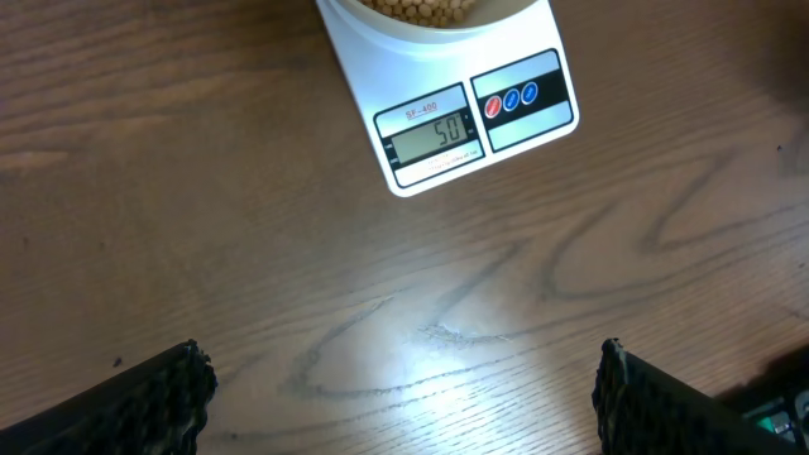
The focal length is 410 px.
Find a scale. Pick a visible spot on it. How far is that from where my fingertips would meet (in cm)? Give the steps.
Where the fingertips would meet: pixel (404, 372), depth ≈ 9.5 cm
Scale: pixel (474, 120), depth ≈ 29.0 cm
Ahead = object depth − fingertip depth = 29.0 − 9.5 = 19.5 cm
Right of the fingertips ≈ 4.7 cm
Down from the fingertips ≈ -10.9 cm
Total distance = √(ahead² + right² + down²) = √(19.5² + 4.7² + (-10.9)²) = 22.8 cm
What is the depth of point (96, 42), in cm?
27.3
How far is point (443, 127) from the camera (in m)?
0.287
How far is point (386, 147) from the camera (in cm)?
28.3
